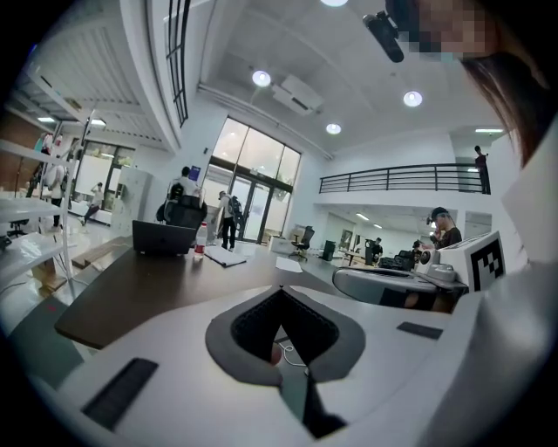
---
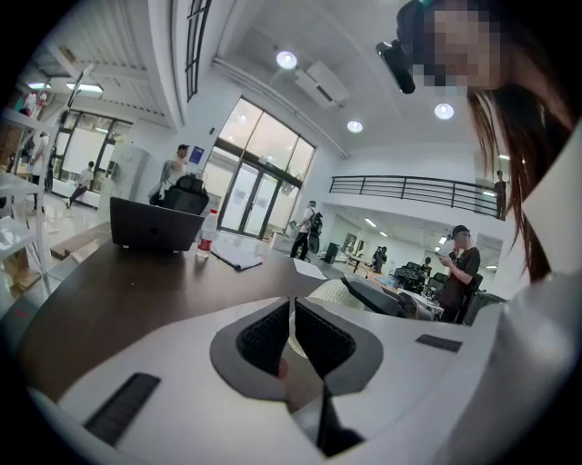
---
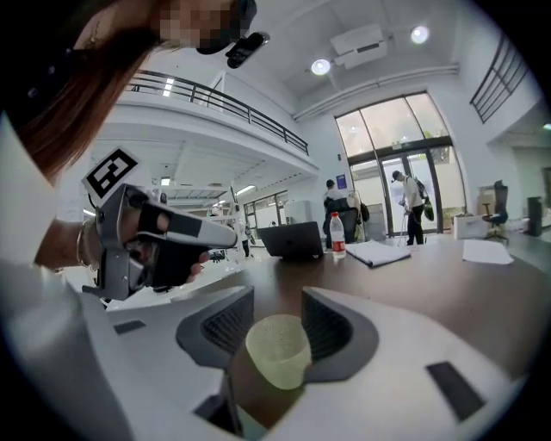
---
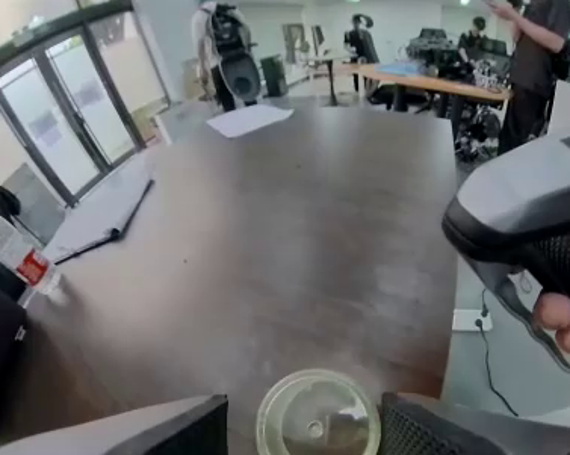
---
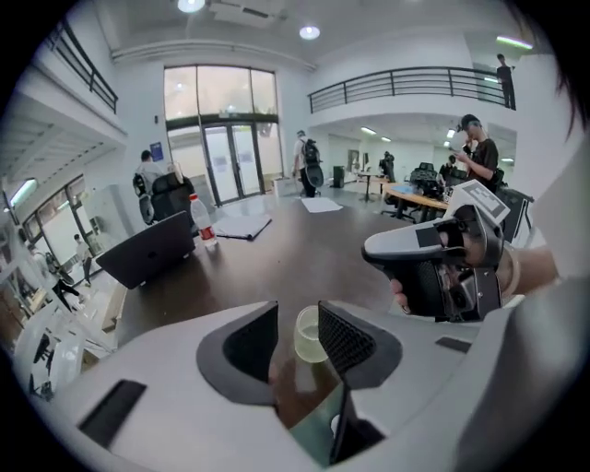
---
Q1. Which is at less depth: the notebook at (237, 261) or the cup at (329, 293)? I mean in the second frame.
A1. the cup

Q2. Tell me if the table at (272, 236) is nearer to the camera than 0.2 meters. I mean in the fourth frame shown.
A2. no

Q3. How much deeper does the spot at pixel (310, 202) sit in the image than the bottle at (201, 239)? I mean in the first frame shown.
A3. roughly 4.94 meters

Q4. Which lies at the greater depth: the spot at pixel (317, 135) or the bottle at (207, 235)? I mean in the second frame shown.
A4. the spot at pixel (317, 135)

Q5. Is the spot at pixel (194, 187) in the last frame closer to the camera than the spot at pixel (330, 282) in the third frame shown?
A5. no

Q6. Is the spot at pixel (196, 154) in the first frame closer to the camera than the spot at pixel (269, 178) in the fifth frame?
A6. yes

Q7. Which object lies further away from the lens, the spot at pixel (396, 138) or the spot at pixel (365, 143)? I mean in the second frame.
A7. the spot at pixel (365, 143)

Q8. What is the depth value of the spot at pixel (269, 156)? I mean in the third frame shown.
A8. roughly 2.52 meters

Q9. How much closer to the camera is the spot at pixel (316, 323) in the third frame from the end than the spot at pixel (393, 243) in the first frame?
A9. 4.10 meters

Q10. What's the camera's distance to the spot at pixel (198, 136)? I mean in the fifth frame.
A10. roughly 2.74 meters

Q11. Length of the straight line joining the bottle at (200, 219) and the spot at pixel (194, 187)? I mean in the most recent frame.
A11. roughly 3.55 meters

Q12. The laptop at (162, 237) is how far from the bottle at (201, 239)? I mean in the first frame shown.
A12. roughly 0.23 meters

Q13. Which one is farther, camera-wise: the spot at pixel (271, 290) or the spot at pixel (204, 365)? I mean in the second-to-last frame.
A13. the spot at pixel (271, 290)

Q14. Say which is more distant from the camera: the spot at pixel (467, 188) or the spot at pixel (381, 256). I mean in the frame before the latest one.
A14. the spot at pixel (381, 256)

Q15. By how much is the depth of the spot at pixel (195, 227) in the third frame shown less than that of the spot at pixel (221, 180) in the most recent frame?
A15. 3.44 meters

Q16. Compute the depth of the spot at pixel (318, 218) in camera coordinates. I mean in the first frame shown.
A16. roughly 5.94 meters

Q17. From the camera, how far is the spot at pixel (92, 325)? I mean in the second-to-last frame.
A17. roughly 0.25 meters

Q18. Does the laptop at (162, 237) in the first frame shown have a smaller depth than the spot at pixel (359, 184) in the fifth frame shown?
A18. yes

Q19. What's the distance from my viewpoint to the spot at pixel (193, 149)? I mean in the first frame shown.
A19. roughly 3.23 meters

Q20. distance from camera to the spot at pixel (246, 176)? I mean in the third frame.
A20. roughly 3.90 meters

